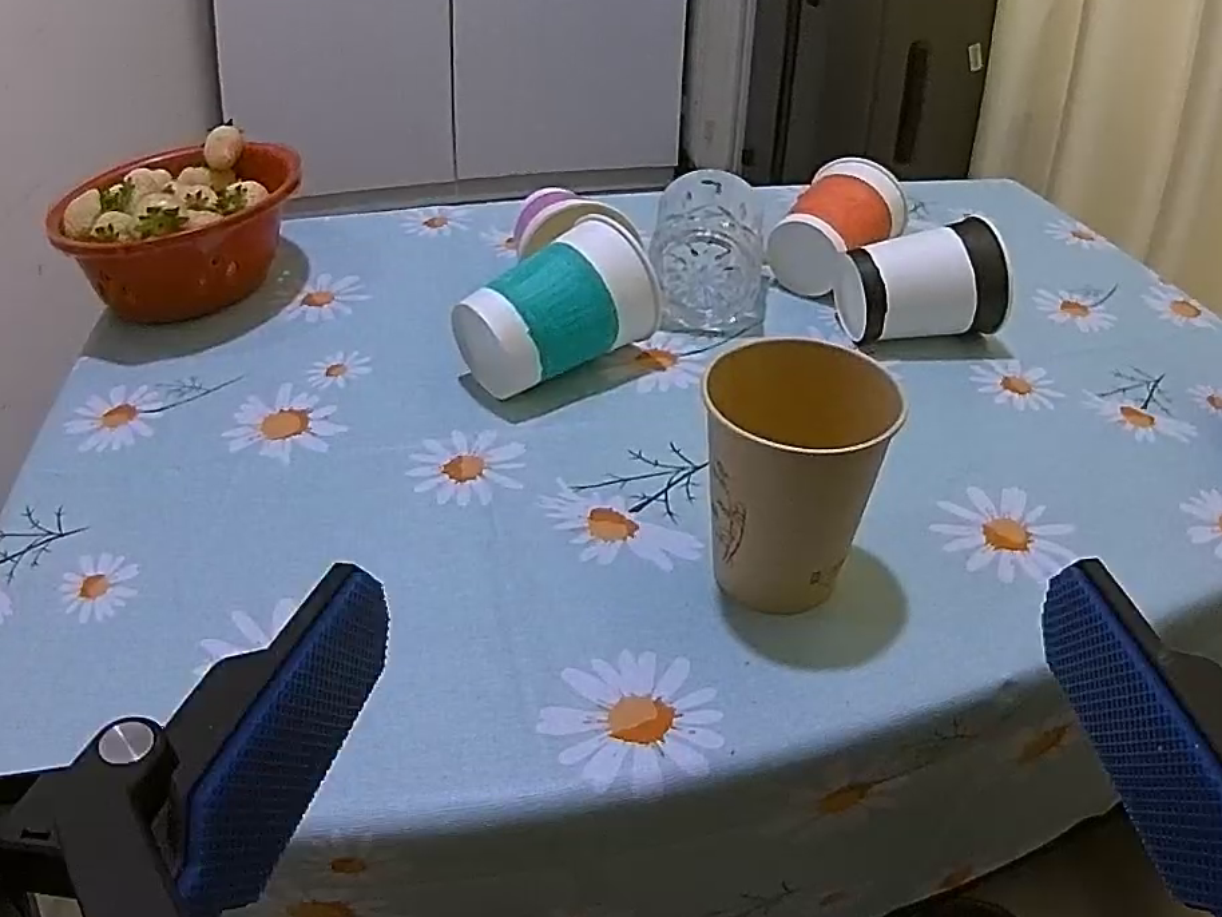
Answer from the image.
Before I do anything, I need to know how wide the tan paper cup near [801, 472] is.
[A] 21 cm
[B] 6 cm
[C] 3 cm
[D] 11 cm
[B]
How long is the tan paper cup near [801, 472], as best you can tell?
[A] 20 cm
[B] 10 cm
[B]
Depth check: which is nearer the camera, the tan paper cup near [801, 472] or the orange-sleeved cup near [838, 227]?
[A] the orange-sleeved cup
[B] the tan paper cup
[B]
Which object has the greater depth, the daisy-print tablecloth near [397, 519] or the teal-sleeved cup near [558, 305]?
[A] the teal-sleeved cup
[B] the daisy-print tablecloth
[A]
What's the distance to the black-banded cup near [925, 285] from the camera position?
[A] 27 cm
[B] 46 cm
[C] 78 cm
[B]
